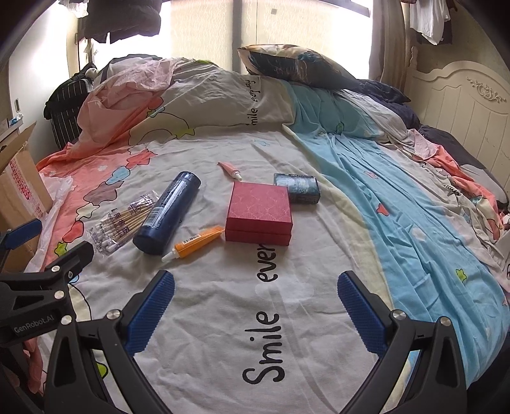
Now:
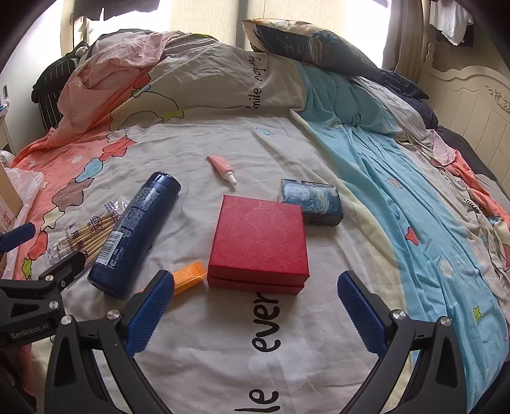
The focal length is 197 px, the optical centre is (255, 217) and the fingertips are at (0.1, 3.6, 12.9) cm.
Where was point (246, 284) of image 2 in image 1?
[251, 233]
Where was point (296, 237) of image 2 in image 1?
[284, 203]
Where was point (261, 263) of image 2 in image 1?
[261, 217]
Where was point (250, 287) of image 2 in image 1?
[254, 236]
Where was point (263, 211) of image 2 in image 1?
[261, 190]
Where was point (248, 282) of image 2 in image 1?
[252, 232]
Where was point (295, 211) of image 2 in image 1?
[282, 189]
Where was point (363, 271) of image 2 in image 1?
[338, 231]
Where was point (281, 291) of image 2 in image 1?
[276, 241]
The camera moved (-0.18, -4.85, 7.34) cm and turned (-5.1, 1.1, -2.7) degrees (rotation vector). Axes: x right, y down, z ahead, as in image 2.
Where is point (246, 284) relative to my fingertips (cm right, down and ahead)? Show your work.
Same point in image 1: (251, 233)
Lens distortion: small
Without the rotation = (251, 233) rotated by (5.1, -1.1, 2.7) degrees = (247, 215)
Shift in y = 215 - 284 = -69 px
Pixels from centre = 215 - 217 = -2 px
Depth = (focal length * move down - pixels from centre * move ahead) / shift = (197 * (-4.85) - (-2) * 7.34) / (-69) = (-955.45 - (-14.68)) / (-69) = -940.77 / (-69) = 13.6 cm
Right of the camera ~ -0.6 cm
Down from the camera ~ 4.8 cm
From the fingertips = (right, down, depth) - fingertips = (-0.6, 4.8, 13.6) - (0.1, 3.6, 12.9) = (-0.7, 1.2, 0.7) cm
Is that point where the fingertips would close? maybe
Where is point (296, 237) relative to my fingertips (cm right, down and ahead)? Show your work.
Same point in image 1: (284, 203)
Lens distortion: small
Without the rotation = (284, 203) rotated by (5.1, -1.1, 2.7) degrees = (281, 187)
Shift in y = 187 - 237 = -50 px
Pixels from centre = 187 - 217 = -30 px
Depth = (focal length * move down - pixels from centre * move ahead) / shift = (197 * (-4.85) - (-30) * 7.34) / (-50) = (-955.45 - (-220.2)) / (-50) = -735.25 / (-50) = 14.7 cm
Right of the camera = (x - centre x) * depth / focal length = (296 - 255) * 14.7 / 197 = 3.1 cm
Down from the camera = (y - centre y) * depth / focal length = (237 - 217) * 14.7 / 197 = 1.5 cm
From the fingertips = (right, down, depth) - fingertips = (3.1, 1.5, 14.7) - (0.1, 3.6, 12.9) = (3.0, -2.1, 1.8) cm
Is that point where the fingertips would close? no
